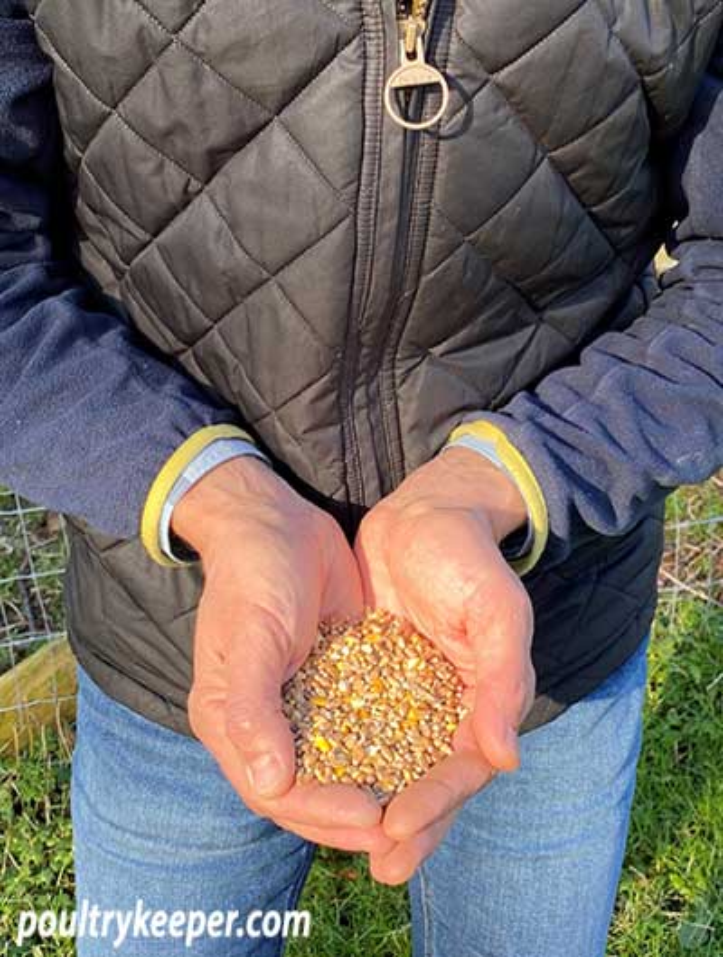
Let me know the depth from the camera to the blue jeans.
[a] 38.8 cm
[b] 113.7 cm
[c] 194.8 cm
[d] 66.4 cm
[b]
